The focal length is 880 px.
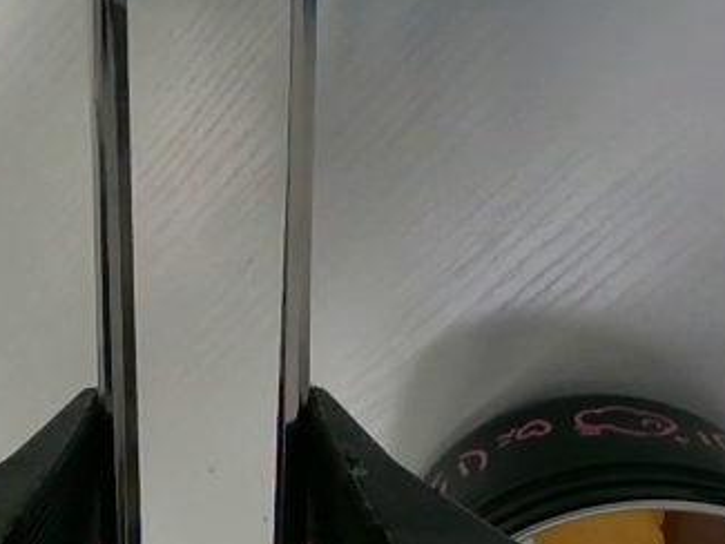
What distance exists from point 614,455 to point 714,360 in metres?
0.058

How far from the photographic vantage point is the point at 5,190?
25.6 centimetres

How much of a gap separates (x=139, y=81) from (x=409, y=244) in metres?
0.091

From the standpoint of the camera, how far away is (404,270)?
0.262 metres

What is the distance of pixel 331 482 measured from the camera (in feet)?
0.351

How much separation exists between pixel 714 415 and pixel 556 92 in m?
0.108

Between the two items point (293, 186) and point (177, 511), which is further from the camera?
point (177, 511)

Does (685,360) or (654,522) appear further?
(685,360)

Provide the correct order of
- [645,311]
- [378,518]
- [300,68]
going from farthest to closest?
[645,311], [300,68], [378,518]

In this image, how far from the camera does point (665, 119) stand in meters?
0.250

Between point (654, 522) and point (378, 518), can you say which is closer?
point (378, 518)

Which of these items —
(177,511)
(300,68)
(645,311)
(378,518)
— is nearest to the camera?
(378,518)

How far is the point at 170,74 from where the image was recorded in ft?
0.806

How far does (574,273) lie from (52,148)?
15.7cm

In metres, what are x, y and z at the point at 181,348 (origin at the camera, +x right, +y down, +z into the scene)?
(-0.057, 0.024, 0.270)

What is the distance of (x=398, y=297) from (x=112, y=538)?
15.0 cm

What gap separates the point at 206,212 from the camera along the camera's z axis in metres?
0.258

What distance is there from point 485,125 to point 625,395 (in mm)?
92

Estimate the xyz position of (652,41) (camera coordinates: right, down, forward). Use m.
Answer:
(0.075, -0.061, 0.244)

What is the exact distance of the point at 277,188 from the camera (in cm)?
25.5

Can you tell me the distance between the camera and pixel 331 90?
24.7 centimetres

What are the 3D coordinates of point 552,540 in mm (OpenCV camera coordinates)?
(53, 77, 259)

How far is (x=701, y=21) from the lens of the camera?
0.243 m
